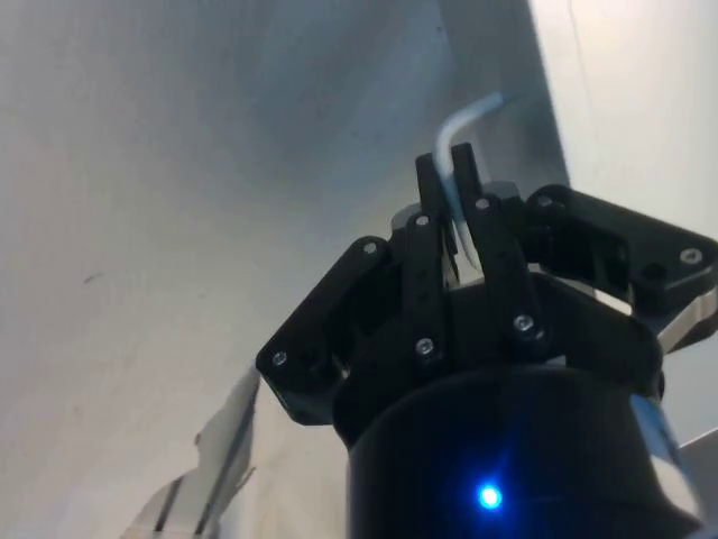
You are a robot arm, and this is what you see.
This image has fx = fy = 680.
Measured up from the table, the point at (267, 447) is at 1.7 centimeters.
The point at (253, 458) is 2.5 centimeters above the table.
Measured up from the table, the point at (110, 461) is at 0.0 centimeters.
